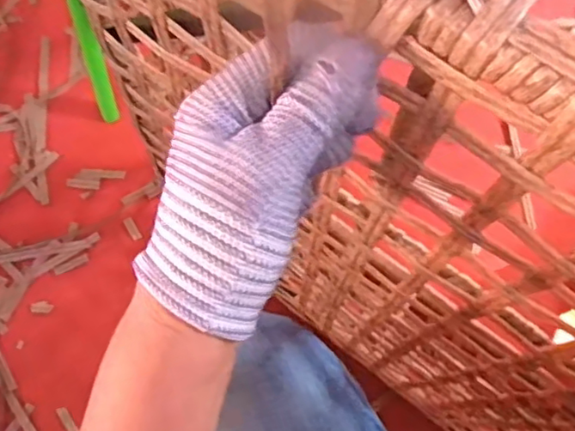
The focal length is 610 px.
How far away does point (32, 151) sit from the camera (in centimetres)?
89.2

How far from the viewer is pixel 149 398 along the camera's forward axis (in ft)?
0.68

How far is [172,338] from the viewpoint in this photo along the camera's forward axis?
22.4 centimetres

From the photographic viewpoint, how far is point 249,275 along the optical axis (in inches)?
8.57

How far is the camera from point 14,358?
0.79 meters

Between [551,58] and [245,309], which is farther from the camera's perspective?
[245,309]

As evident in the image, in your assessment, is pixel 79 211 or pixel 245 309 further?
pixel 79 211

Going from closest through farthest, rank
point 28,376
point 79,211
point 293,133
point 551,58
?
point 551,58
point 293,133
point 28,376
point 79,211

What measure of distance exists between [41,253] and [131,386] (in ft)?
2.25

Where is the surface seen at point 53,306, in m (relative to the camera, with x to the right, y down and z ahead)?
(-0.320, 0.124, 0.810)

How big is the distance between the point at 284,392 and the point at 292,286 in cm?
43.5

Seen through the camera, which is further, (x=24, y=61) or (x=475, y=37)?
(x=24, y=61)

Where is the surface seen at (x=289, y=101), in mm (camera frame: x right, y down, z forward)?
(0, -41, 220)

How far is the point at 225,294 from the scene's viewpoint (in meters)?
0.22

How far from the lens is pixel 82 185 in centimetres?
85.9

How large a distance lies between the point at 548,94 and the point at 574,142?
18mm

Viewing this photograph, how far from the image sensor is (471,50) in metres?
0.20

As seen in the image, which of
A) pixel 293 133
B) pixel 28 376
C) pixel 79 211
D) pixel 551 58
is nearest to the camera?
pixel 551 58

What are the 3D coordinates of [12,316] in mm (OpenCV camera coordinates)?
(-375, 138, 803)

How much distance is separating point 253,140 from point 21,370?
0.70m

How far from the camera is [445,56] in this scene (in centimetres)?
21.1

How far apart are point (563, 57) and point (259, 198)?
4.03 inches

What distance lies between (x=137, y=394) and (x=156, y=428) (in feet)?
0.04
